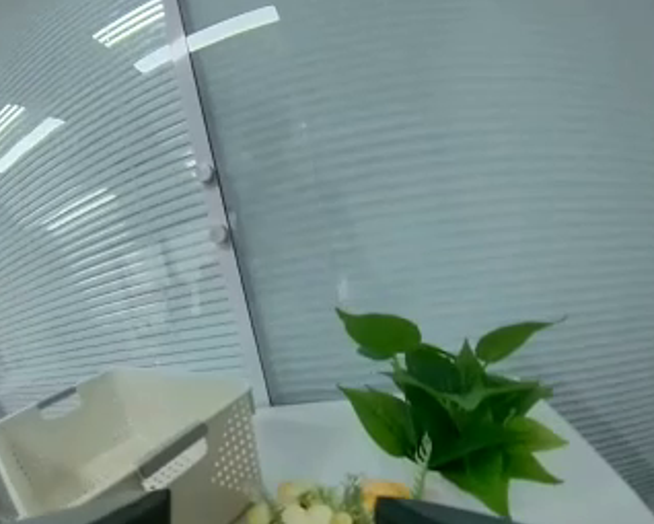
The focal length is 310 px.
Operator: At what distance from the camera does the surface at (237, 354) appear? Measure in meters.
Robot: 0.558
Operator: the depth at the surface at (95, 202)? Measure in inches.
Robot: 22.2
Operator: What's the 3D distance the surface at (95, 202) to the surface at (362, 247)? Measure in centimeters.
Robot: 54.9
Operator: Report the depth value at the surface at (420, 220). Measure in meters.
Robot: 0.514
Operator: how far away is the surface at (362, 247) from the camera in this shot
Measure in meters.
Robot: 0.524
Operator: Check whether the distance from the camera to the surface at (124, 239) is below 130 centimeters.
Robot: yes
